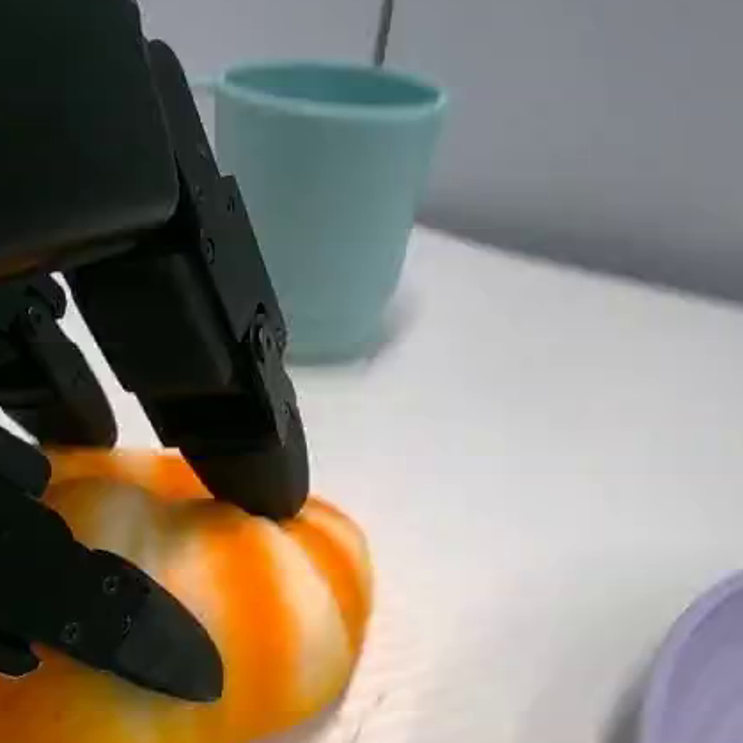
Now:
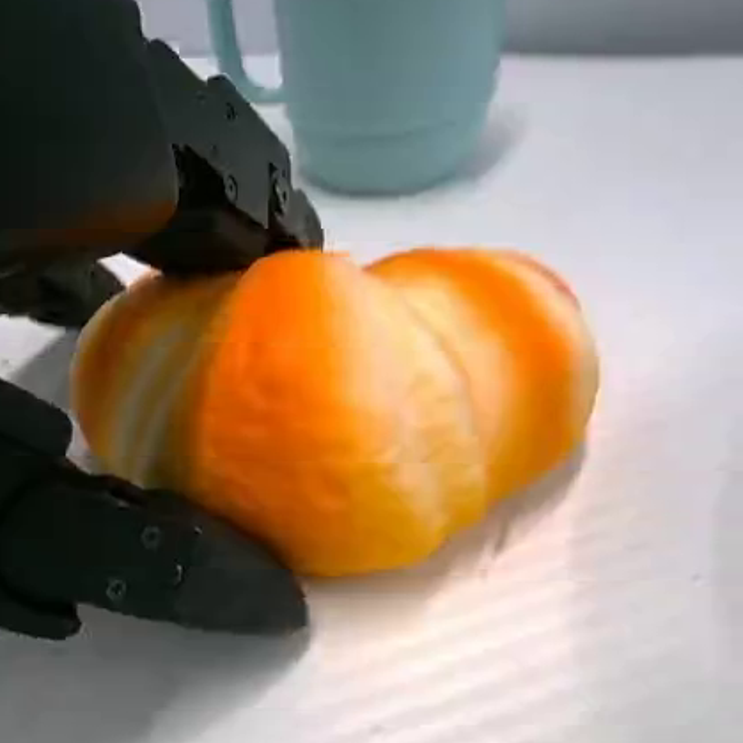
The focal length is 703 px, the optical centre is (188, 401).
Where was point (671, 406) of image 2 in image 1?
[477, 647]
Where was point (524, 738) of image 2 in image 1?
out of view
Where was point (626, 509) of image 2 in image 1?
out of view
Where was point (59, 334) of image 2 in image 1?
out of view
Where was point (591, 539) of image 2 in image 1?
out of view
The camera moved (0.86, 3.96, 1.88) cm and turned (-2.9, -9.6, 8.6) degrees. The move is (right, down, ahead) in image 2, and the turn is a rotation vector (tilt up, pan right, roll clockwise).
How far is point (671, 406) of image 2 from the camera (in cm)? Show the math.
Same point in image 1: (477, 647)
Lens distortion: too large to triangulate
Depth by eye ≈ 14.7 cm
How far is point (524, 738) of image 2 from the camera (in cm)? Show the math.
Same point in image 1: out of view, so can't triangulate
Depth by eye ≈ 10.3 cm
